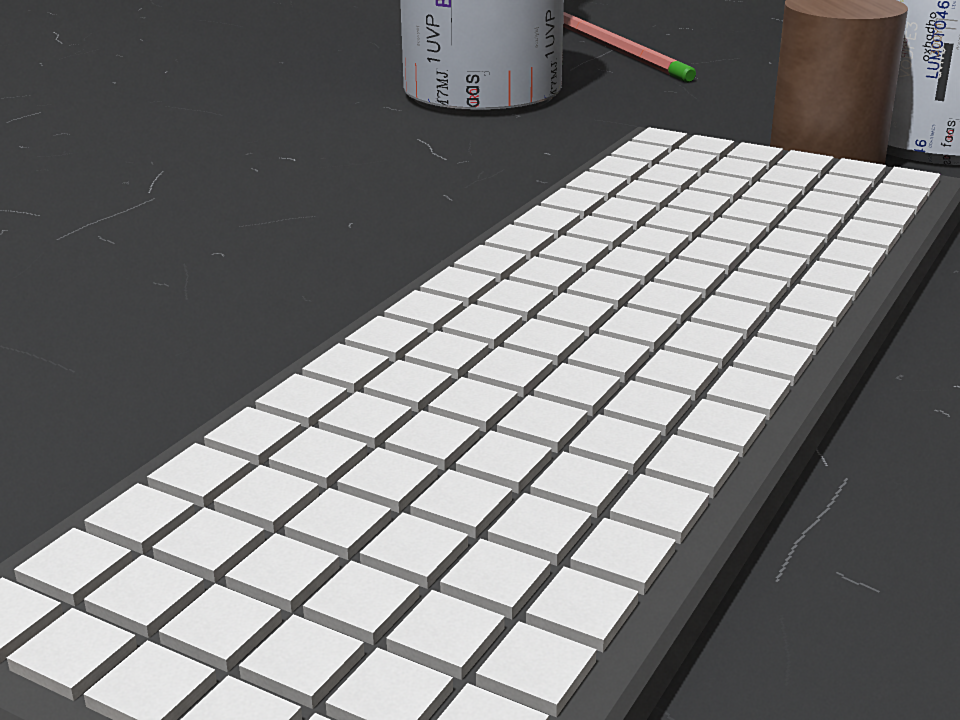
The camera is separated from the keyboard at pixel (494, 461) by 0.29 m.
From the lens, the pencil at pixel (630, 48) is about 0.65 m away.
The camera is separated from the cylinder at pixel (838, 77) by 0.47 m.
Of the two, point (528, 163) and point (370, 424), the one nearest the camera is point (370, 424).
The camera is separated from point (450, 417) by 0.31 m.
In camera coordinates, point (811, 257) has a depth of 0.39 m.
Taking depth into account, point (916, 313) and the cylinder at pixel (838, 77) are 0.12 m apart.
